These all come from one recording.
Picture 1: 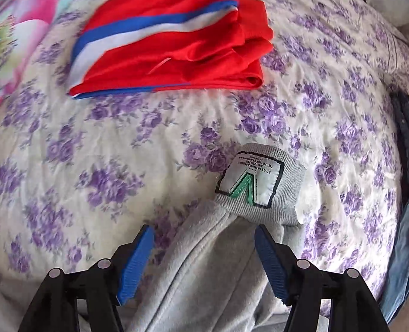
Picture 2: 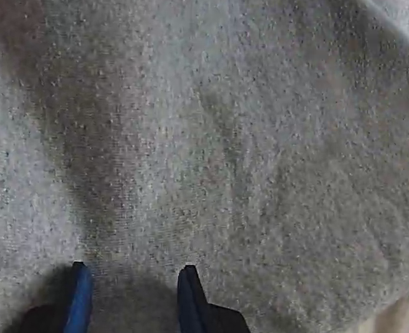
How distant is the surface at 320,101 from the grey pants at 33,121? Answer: 12.1 cm or so.
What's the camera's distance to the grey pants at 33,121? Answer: 10.8 cm from the camera.
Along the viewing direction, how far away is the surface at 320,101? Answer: About 17.0 cm.
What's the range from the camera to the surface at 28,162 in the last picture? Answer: 10.6 cm.
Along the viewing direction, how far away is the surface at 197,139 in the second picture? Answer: Its depth is about 13.8 cm.
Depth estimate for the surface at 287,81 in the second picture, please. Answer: 16.4 cm, roughly.
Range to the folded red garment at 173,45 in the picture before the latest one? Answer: The folded red garment at 173,45 in the picture before the latest one sits about 15.9 cm away.
